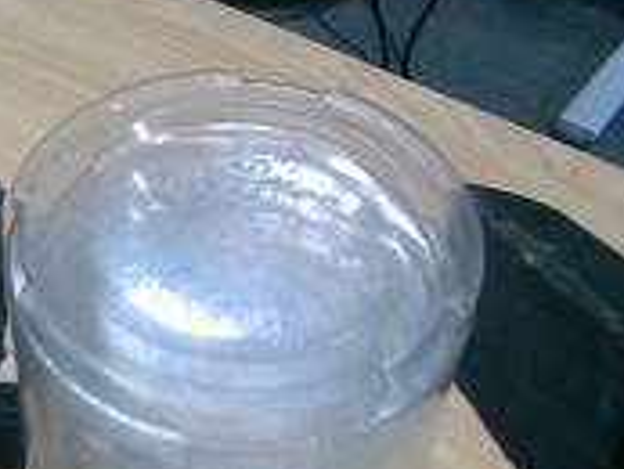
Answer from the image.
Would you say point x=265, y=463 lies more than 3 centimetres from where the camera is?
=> Yes
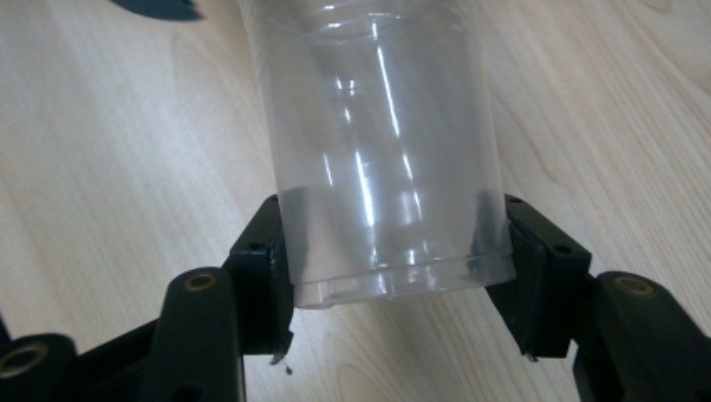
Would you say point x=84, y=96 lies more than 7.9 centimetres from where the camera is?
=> Yes
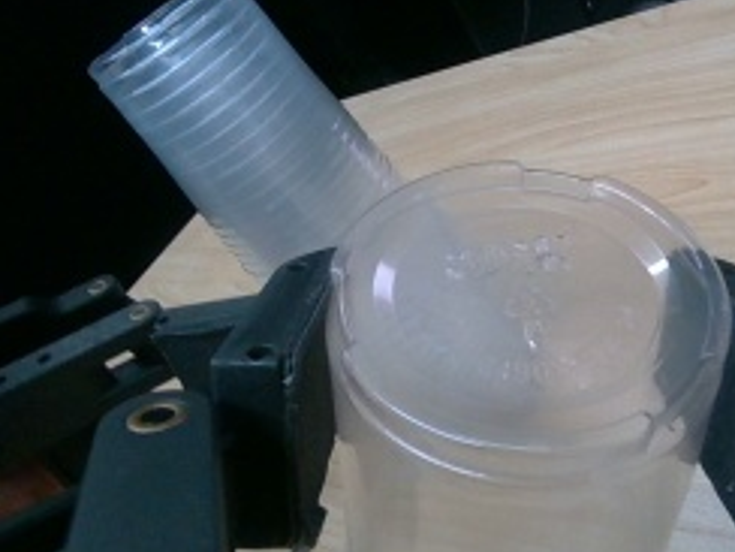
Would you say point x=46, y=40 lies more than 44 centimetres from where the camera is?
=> Yes
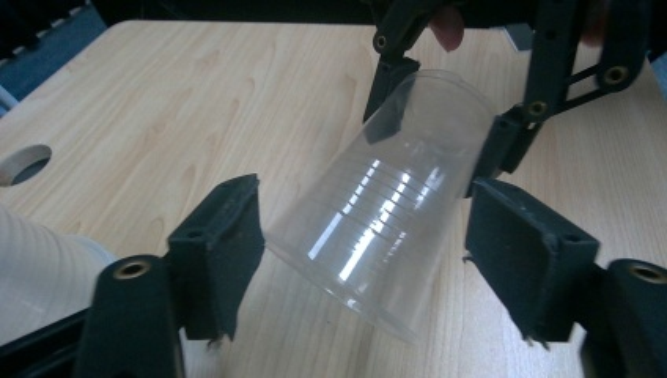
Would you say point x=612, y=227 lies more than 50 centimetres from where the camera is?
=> No
